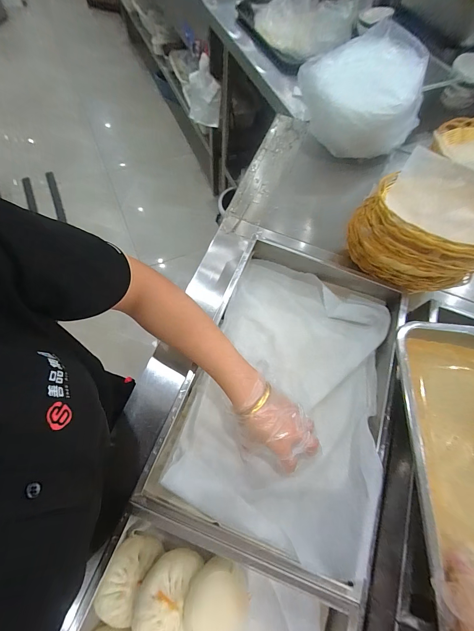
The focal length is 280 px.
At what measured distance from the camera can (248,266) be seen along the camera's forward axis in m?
0.57

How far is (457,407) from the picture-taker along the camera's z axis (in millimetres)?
415

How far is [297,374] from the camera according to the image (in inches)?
19.59

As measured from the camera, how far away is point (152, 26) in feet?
5.96

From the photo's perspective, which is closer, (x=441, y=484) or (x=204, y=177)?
(x=441, y=484)

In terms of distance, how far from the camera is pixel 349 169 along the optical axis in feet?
2.24

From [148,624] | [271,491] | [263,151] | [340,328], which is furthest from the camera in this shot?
[263,151]

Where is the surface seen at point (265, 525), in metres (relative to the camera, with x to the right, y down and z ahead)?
(0.041, 0.301, 0.404)

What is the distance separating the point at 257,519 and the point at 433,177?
609mm

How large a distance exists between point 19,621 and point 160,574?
224mm

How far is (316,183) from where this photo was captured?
0.69 meters

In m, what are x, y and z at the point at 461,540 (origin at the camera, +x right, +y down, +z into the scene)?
(0.278, 0.280, 0.350)

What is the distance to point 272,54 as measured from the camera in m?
0.86

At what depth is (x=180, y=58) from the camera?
1588 mm

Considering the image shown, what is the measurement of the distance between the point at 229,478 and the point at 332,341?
0.953ft

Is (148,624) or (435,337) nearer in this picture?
(148,624)

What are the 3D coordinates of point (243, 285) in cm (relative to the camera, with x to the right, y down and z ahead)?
(1.3, -5.7, 54.5)

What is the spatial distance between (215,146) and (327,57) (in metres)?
1.08

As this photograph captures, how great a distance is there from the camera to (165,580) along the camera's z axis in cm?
34.0

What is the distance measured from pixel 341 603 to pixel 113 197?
2368 millimetres

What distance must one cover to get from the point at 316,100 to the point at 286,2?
2.033ft

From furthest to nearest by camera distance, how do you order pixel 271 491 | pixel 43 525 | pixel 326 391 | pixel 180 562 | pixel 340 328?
1. pixel 340 328
2. pixel 326 391
3. pixel 271 491
4. pixel 180 562
5. pixel 43 525

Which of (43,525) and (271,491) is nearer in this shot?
(43,525)
